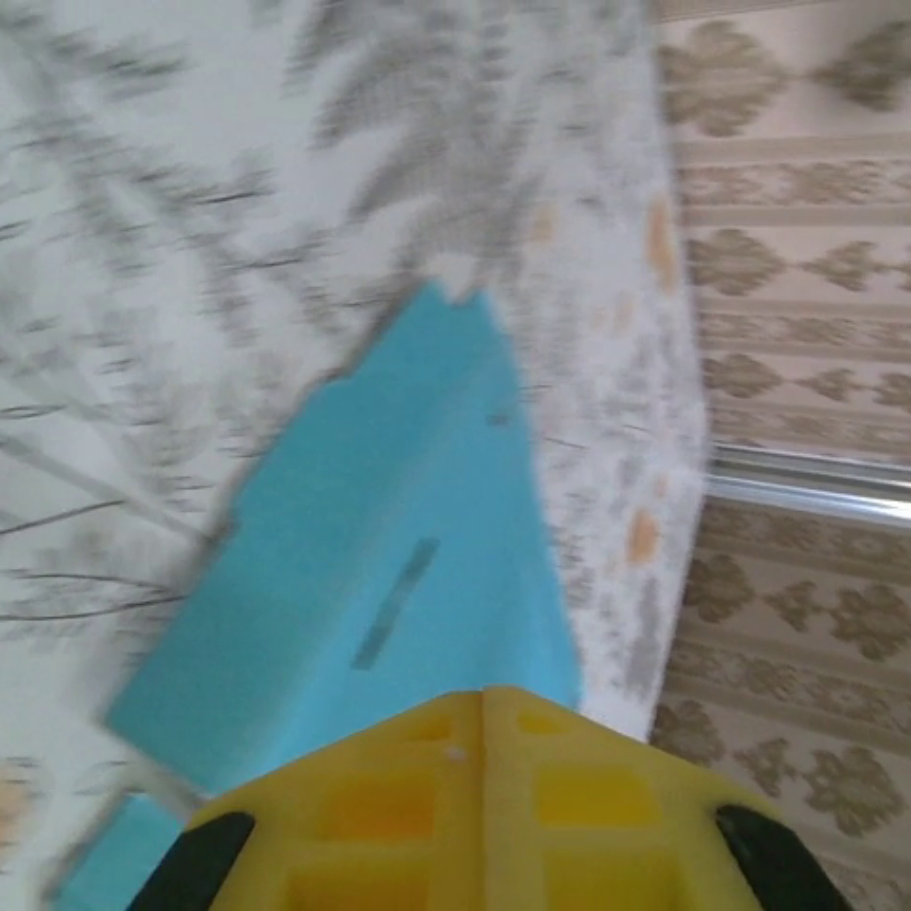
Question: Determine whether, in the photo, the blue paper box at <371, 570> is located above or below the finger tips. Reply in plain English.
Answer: In the photo, the blue paper box at <371, 570> is above the finger tips.

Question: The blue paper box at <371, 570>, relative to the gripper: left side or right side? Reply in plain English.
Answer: The blue paper box at <371, 570>? left.

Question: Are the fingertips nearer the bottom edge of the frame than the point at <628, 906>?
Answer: No.

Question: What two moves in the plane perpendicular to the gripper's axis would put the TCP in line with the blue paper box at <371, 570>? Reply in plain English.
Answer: You'd move 2.4 centimeters left and 2.0 centimeters down.

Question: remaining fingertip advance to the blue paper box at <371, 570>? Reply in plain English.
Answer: Around 6.4 centimeters forward.

